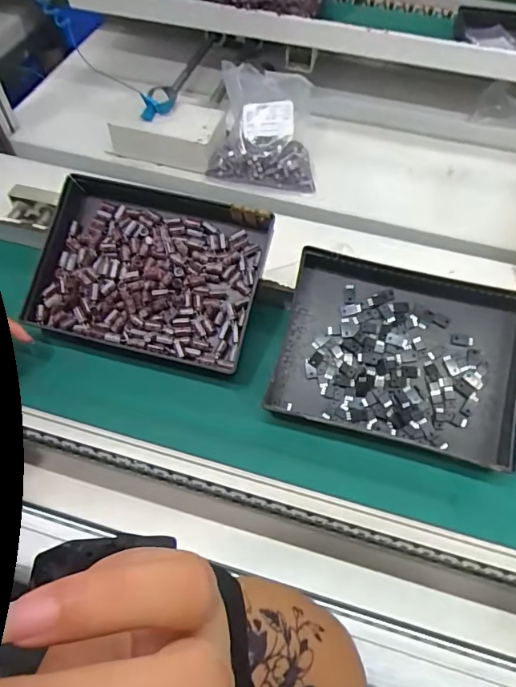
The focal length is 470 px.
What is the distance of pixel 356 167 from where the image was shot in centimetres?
87.0

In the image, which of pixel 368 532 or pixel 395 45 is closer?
pixel 368 532

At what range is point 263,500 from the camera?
0.423m

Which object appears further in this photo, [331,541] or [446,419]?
[331,541]

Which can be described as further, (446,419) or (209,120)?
(209,120)

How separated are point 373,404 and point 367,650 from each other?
0.198 m

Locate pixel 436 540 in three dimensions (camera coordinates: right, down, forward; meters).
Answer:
(0.151, 0.167, 0.399)

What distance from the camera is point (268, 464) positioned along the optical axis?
456mm

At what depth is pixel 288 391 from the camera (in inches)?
18.11

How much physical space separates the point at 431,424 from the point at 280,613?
0.263 metres

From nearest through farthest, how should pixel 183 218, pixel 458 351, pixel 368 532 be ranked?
pixel 368 532 → pixel 458 351 → pixel 183 218

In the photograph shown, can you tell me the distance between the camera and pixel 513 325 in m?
0.453

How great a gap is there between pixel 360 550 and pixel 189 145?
2.219ft

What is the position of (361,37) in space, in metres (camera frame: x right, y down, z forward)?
(0.180, -0.532, 0.815)

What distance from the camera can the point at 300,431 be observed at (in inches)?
17.81

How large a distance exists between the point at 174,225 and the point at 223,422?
0.709ft

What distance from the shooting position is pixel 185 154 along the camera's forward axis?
0.823 m

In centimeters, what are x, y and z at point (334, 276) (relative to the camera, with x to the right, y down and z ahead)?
(8.0, -7.0, 49.3)

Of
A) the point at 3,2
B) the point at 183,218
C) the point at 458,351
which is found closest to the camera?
the point at 458,351

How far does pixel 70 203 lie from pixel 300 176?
41.5cm

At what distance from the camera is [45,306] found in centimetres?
49.0

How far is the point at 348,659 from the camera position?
277mm

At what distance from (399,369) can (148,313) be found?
256mm
